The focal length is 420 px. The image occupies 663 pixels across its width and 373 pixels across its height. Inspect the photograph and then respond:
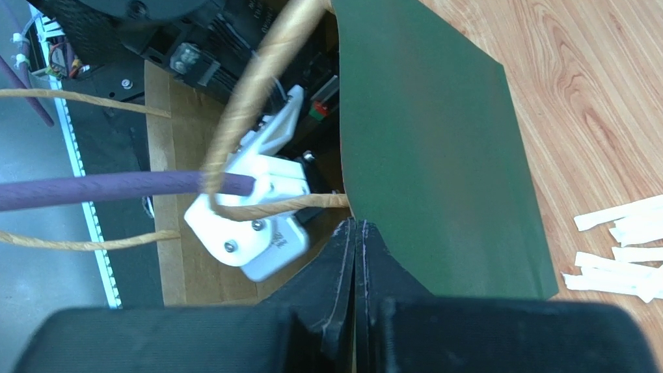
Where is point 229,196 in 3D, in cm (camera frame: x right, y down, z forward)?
(-3.8, 0.4, 16.2)

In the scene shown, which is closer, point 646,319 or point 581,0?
point 646,319

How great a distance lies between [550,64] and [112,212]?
489 mm

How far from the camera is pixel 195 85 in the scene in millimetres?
197

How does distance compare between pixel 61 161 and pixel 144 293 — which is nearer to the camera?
pixel 144 293

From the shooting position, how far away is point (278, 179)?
159mm

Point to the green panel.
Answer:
(423, 146)

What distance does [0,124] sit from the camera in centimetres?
47.2

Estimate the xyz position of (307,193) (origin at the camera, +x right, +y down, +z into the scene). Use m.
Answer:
(-0.009, 0.003, 0.165)

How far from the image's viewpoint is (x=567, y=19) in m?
0.45

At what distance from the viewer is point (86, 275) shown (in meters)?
0.43

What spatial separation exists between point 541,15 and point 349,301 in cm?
48.9

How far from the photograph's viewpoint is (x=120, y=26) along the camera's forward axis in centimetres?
16.4

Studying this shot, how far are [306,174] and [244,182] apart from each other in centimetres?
2.8

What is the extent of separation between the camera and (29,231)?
441 millimetres

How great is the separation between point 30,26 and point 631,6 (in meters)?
0.68

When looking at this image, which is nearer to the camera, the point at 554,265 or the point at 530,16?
the point at 554,265

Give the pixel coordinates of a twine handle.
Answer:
(267, 68)

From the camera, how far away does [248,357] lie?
0.03 meters
